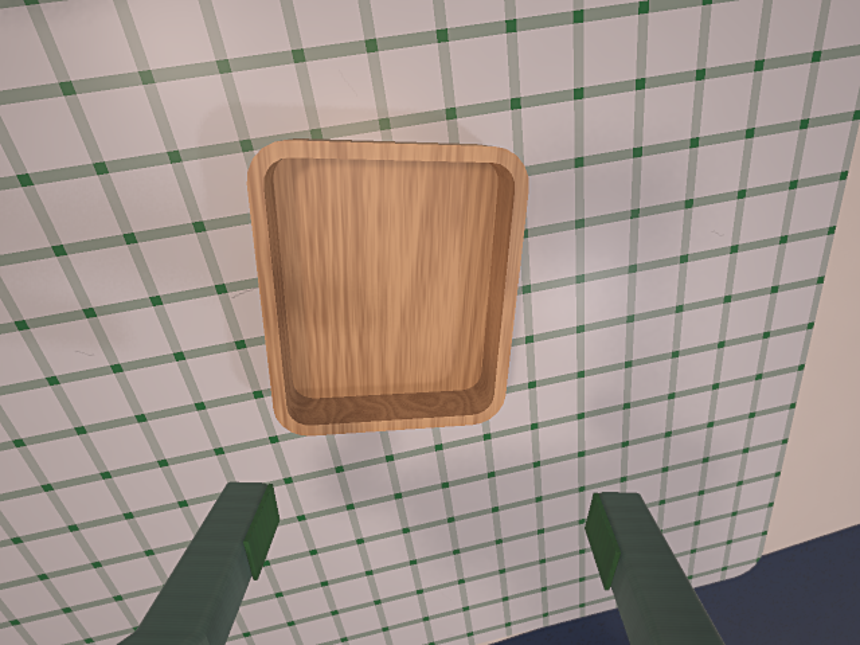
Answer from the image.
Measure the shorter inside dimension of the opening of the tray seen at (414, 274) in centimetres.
6.4 cm
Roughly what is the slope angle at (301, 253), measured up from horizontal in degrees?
0°
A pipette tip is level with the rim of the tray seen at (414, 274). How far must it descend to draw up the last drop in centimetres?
1.6 cm
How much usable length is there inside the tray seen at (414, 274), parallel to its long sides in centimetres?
7.8 cm
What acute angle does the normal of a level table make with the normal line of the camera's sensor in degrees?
25°
